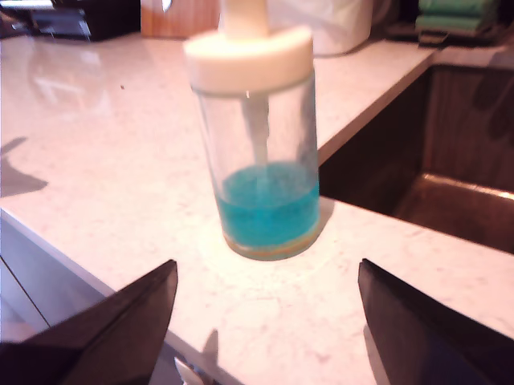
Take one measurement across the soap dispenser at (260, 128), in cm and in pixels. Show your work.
Physical size ≈ 5.7 cm
Edge pixels: (202, 132), (315, 126)
Size in pixels = sqrt((315 - 202)^2 + (132 - 126)^2) = 113 px
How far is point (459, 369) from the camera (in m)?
0.076
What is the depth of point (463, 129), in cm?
55.3
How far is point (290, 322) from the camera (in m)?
0.173
